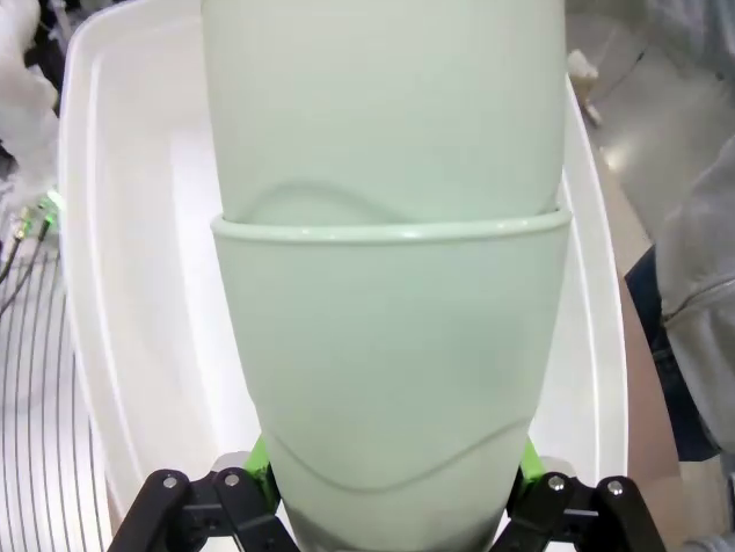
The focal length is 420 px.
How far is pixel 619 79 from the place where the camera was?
2156 mm

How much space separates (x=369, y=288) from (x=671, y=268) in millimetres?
506

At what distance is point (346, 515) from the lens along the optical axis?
8.1cm

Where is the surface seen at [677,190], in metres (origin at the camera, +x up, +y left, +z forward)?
(0.464, -1.632, 1.736)

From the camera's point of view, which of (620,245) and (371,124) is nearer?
(371,124)

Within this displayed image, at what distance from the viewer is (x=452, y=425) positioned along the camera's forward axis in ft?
0.23

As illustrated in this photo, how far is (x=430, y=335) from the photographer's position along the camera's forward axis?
0.207ft

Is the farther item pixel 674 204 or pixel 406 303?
pixel 674 204

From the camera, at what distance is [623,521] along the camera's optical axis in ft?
0.23

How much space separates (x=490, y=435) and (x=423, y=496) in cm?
1.9

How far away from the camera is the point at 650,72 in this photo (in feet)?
7.38

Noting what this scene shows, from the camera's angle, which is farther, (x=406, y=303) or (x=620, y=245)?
(x=620, y=245)

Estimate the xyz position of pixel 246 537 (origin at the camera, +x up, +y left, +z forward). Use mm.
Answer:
(-57, 26, 75)

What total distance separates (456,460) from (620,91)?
282.8cm

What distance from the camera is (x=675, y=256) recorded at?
0.40m

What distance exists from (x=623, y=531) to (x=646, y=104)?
286.2 cm

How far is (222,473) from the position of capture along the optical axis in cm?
9.2

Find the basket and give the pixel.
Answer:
[125,289]
